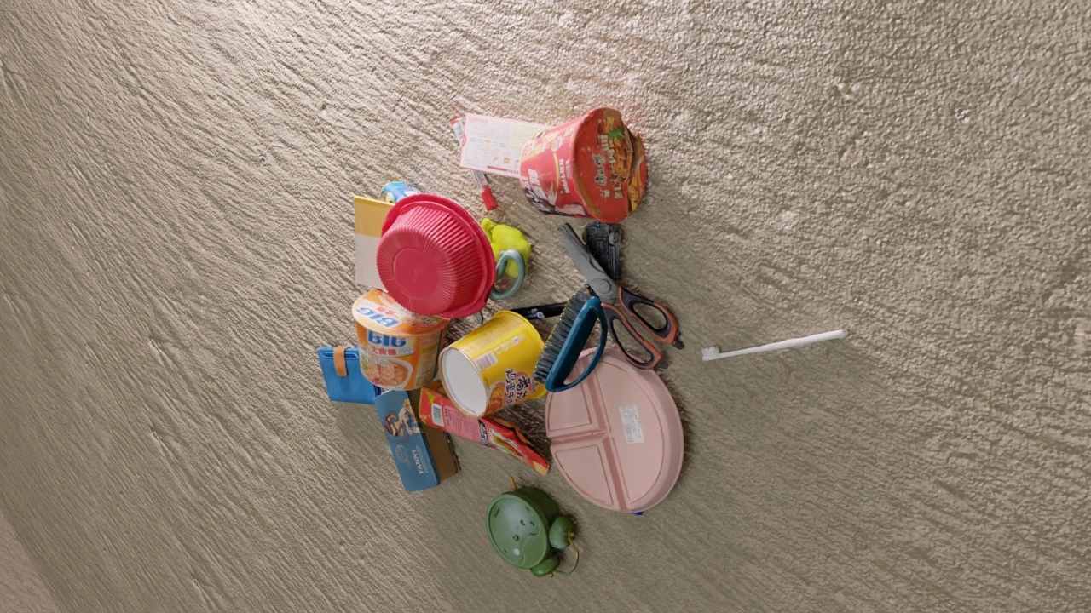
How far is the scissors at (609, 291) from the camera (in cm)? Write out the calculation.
Opposite edges: (562, 224), (657, 367)
Physical span across the view ≈ 21.8 cm
Span in pixels = √((657 - 562)² + (367 - 224)²) = 172 px
Focal length ≈ 780 px
Distance from the camera = focal length · physical span / span in pixels = 780 · 21.8 / 172 = 98.9 cm
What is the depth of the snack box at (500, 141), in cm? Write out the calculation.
Opposite edges: (465, 114), (552, 128)
Physical span across the view ≈ 12.1 cm
Span in pixels = √((552 - 465)² + (128 - 114)²) = 88 px
Distance from the camera = focal length · physical span / span in pixels = 780 · 12.1 / 88 = 107.2 cm
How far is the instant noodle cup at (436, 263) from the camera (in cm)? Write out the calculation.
Opposite edges: (434, 194), (434, 315)
Physical span across the view ≈ 17.1 cm
Span in pixels = 315 - 194 = 121 px
Distance from the camera = focal length · physical span / span in pixels = 780 · 17.1 / 121 = 110.2 cm
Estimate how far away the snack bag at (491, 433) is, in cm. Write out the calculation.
Opposite edges: (420, 395), (548, 469)
Physical span across the view ≈ 22.2 cm
Span in pixels = √((548 - 420)² + (469 - 395)²) = 148 px
Distance from the camera = focal length · physical span / span in pixels = 780 · 22.2 / 148 = 117.0 cm
